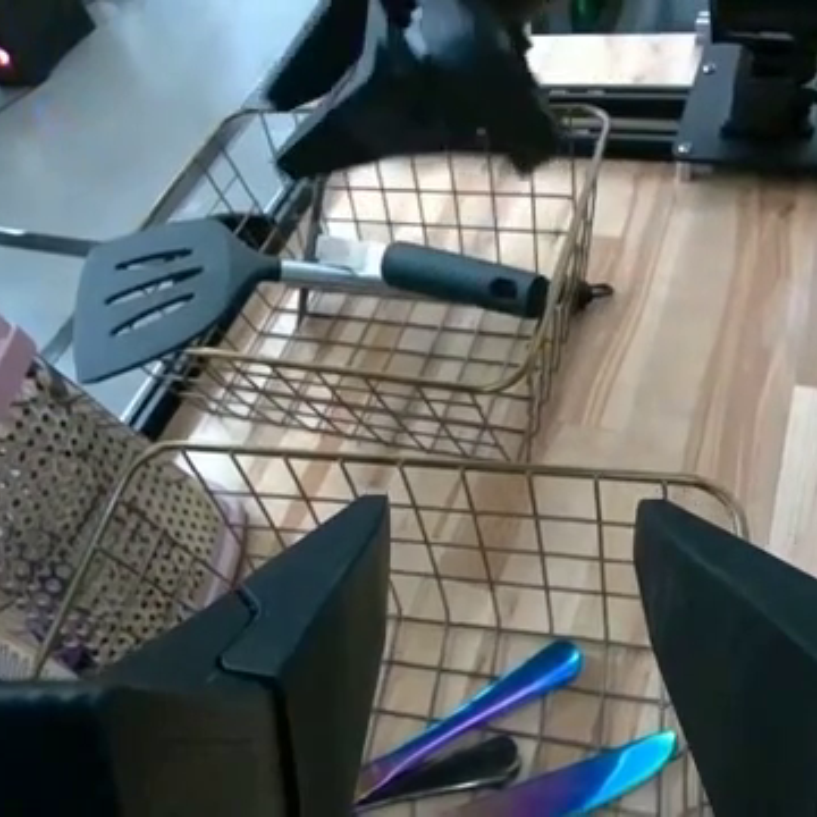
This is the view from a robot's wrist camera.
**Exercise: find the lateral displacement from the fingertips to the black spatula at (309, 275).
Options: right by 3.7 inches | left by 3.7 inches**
left by 3.7 inches

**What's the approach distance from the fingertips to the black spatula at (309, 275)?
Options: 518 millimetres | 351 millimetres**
351 millimetres

